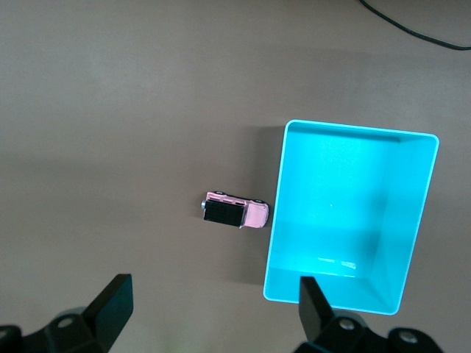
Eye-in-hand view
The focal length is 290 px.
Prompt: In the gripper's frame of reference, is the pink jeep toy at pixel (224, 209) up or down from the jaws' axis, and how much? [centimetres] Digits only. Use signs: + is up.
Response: -3.7

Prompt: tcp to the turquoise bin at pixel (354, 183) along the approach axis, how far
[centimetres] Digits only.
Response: 37.0

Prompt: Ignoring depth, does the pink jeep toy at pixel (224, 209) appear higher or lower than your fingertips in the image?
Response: higher

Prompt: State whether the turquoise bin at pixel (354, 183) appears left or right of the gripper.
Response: right

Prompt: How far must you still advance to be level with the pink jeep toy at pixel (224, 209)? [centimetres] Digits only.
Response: 34.5

